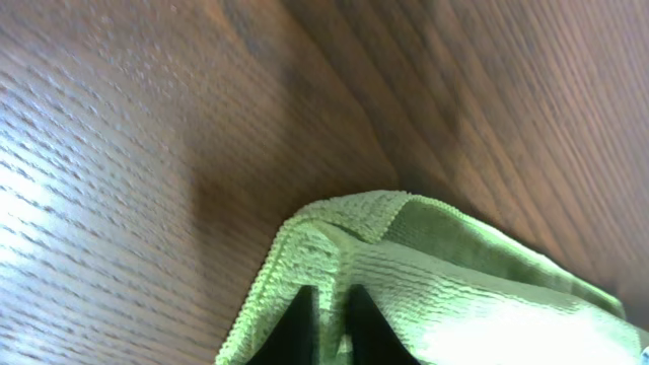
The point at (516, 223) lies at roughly 7.4 inches from the camera.
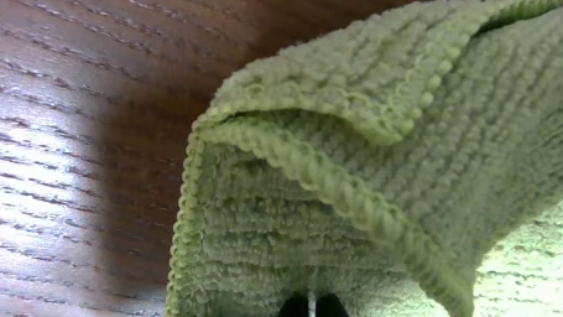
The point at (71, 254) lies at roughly 3.1 inches from the camera.
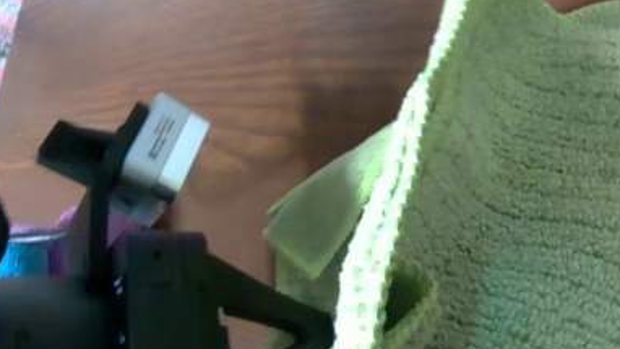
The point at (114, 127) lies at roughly 18.6 inches from the camera.
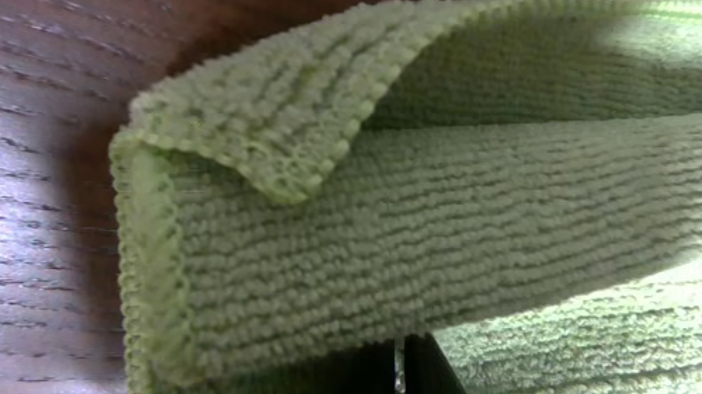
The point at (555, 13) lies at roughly 3.0 inches from the camera.
